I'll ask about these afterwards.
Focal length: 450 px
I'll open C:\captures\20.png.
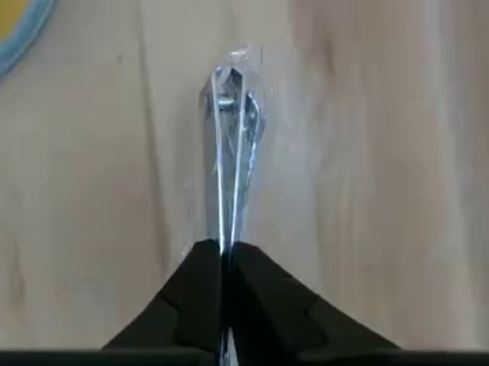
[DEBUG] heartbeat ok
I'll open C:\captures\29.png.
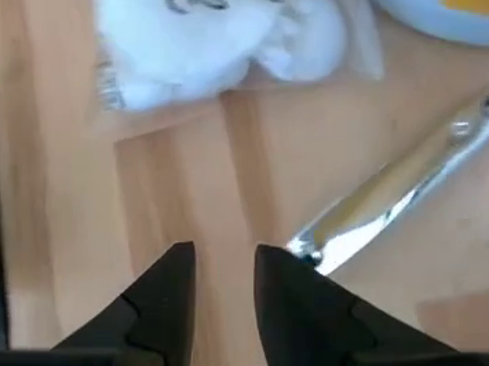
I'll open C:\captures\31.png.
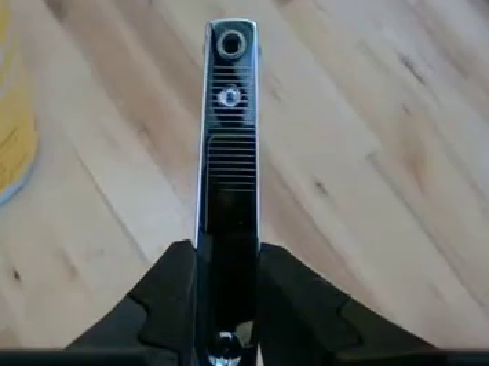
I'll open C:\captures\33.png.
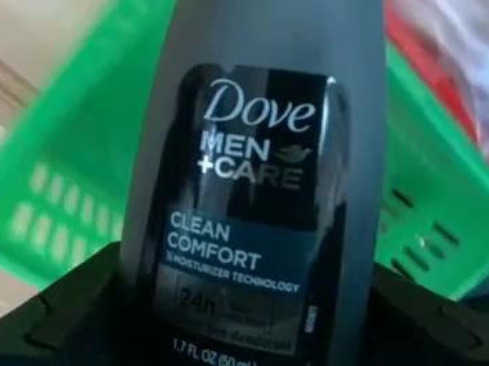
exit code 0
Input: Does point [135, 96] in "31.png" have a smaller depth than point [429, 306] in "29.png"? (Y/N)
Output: N
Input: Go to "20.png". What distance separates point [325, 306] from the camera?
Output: 3.0in
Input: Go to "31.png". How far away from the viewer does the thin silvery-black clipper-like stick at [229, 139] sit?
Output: 4.2in
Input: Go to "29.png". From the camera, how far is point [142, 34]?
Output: 5.4in
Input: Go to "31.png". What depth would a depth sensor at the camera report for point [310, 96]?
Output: 15.3in
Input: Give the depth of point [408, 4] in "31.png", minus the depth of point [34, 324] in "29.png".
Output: 11.8in
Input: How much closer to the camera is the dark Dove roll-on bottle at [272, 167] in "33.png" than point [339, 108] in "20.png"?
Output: 2.8in
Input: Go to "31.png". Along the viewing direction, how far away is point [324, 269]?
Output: 13.6in
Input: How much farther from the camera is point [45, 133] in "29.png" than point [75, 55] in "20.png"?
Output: 1.8in
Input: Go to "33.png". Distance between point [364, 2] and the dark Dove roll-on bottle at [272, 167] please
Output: 1.2in
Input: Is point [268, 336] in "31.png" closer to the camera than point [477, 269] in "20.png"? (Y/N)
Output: Y
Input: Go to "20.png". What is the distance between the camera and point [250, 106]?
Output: 5.0in
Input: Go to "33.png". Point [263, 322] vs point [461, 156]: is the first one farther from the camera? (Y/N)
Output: N
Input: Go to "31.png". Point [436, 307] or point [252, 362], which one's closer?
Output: point [252, 362]
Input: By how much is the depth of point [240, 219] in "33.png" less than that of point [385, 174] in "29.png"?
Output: 3.1in
